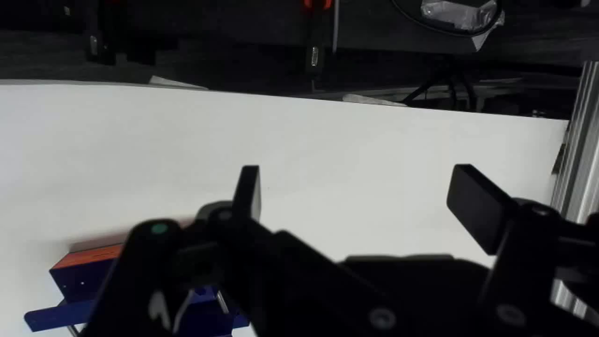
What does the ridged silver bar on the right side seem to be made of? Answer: It seems to be made of metal, probably aluminium.
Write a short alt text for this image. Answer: Black gripper above a white tabletop
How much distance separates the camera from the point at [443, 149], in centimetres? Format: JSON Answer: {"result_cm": 34.9}
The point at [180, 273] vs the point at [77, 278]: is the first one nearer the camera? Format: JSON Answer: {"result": true}
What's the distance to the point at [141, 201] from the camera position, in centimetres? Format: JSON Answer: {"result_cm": 36.7}
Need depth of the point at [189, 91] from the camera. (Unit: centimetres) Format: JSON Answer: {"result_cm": 32.9}
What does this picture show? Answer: A black two-jawed gripper is held over a plain white surface, with a dark blue and reddish-orange object at the lower left and dark clutter with cables along the top.
